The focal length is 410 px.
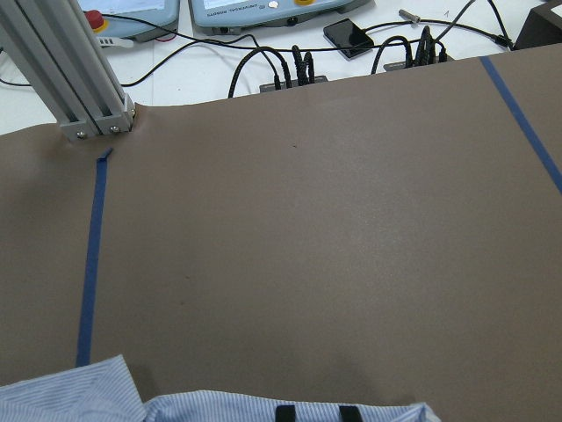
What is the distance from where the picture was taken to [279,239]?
1.093 ft

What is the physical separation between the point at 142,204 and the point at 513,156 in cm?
33.3

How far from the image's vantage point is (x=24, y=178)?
0.39 meters

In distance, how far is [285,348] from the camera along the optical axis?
0.941 feet

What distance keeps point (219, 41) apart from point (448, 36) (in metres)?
0.35

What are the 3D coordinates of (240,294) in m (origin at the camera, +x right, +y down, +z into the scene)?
(-0.032, 0.065, 0.311)

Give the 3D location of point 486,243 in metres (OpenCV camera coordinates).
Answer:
(0.160, 0.026, 0.319)

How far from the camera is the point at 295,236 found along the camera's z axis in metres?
0.33

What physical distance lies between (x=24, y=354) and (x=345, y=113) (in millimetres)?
339

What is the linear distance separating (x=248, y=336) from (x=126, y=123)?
24.0 centimetres

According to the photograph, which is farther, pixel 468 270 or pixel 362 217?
pixel 362 217

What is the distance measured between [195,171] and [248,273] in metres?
0.12

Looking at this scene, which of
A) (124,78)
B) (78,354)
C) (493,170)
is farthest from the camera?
(124,78)

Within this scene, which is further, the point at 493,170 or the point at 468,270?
the point at 493,170

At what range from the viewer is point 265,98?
1.380 feet

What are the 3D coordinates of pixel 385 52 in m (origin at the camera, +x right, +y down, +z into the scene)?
(0.153, -0.232, 0.600)

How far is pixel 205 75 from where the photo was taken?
0.61 m

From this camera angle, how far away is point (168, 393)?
10.87 inches

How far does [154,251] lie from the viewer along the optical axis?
1.101 feet

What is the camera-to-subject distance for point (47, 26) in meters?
0.31

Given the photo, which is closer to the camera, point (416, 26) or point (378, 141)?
point (378, 141)

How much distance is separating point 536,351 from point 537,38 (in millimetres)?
441

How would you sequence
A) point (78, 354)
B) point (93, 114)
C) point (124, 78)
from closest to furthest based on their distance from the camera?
point (78, 354), point (93, 114), point (124, 78)
